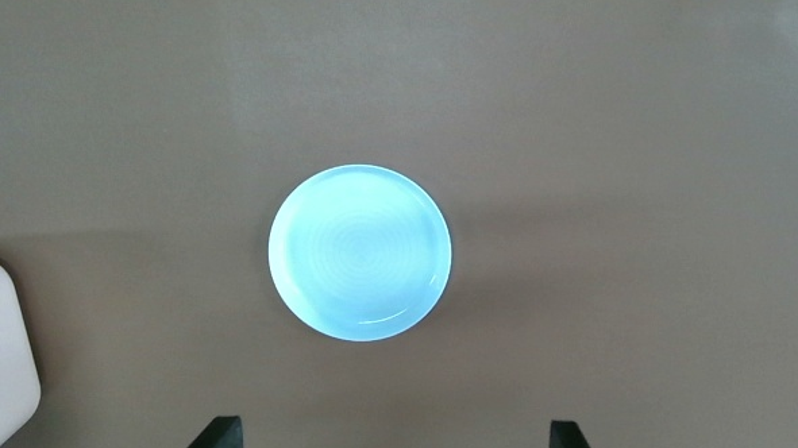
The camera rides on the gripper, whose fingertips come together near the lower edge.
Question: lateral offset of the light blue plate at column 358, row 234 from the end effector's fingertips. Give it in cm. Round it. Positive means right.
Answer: -7

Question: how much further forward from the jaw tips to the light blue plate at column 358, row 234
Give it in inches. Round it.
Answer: 15

